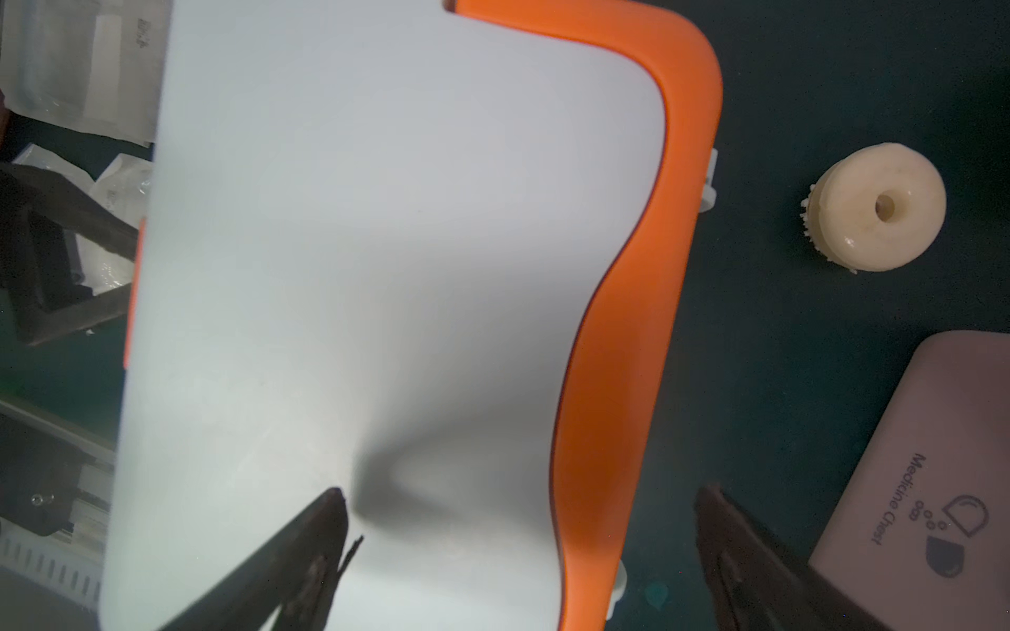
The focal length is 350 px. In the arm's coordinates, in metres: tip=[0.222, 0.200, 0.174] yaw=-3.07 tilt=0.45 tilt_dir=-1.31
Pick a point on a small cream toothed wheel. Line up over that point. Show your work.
Small cream toothed wheel: pixel (875, 204)
Going straight down, the gripper lands at: (518, 496)
Offset right in the picture ≈ 0.208 m
Offset up in the picture ≈ 0.110 m
Picture right, in the arm's axes = (cos(yaw), sin(yaw)) = (cos(-3.07), sin(-3.07)) = (-0.997, -0.072)
Picture up, in the arm's axes = (-sin(yaw), cos(yaw)) = (0.072, -0.997)
Move = offset right × picture right + offset up × picture up = 0.208 × (-0.997, -0.072) + 0.110 × (0.072, -0.997) = (-0.199, -0.125) m
New position = tip + move = (0.222, 0.200) + (-0.199, -0.125) = (0.023, 0.075) m
Distance to move = √((-0.199)² + (-0.125)²) = 0.235 m
Lined up already (within 0.02 m)? 0.235 ≥ 0.02, so no
